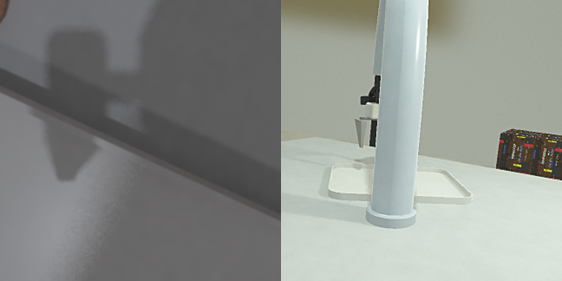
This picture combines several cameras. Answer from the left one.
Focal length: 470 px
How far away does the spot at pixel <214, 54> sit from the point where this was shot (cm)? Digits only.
17.0

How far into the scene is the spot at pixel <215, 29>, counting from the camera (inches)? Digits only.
6.7

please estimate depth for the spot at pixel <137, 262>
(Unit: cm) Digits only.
17.7

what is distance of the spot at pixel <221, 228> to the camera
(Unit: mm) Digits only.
174

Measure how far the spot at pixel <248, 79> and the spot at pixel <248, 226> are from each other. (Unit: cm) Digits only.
5.5

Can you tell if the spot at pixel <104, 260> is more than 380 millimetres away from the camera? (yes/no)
no

